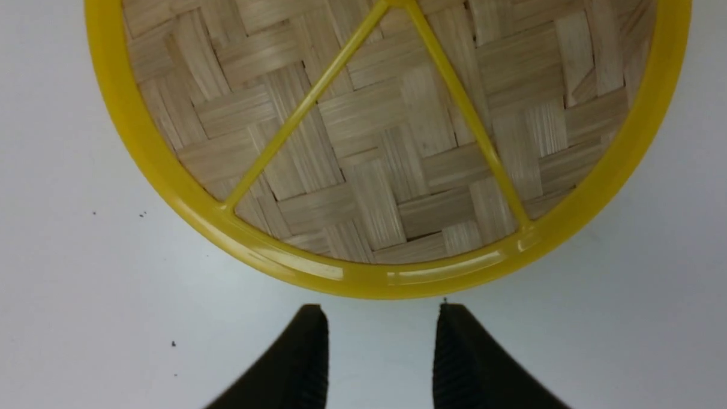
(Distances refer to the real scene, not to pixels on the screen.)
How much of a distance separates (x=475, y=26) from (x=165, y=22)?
11.0 centimetres

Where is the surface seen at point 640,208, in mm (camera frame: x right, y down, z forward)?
(112, 2, 218)

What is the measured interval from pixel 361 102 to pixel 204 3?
0.065 metres

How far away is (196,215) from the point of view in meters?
0.208

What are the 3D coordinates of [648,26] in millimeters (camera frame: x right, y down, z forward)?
(107, -67, 203)

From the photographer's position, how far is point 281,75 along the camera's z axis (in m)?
0.192

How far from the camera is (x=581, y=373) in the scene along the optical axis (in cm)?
23.1

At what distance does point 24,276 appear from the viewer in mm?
220

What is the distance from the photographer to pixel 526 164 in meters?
0.202

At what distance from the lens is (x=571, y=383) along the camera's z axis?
0.231 meters

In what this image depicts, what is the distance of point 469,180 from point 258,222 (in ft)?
0.266

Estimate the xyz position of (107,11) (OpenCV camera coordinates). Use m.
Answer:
(-0.093, -0.071, 0.201)

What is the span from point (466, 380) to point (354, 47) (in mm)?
131

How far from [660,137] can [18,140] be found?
0.251 m

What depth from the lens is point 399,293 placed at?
0.211 m

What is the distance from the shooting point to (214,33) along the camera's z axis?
193mm

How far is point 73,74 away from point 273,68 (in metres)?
0.080

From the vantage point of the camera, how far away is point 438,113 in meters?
0.193
